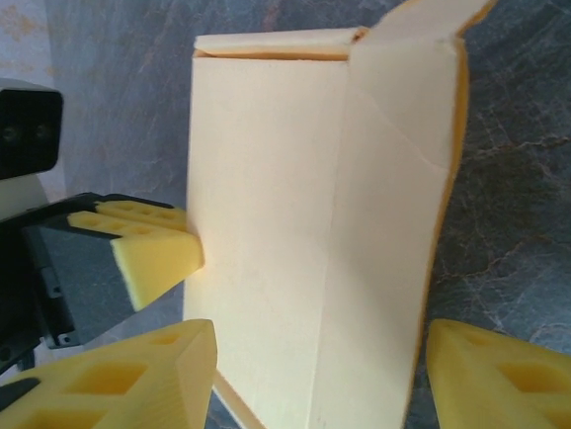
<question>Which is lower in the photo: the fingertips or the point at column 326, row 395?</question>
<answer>the point at column 326, row 395</answer>
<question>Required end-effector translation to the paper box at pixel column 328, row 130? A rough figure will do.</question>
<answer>0 centimeters right, then 4 centimeters up, then 4 centimeters forward</answer>
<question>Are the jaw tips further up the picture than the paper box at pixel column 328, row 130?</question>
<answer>no</answer>
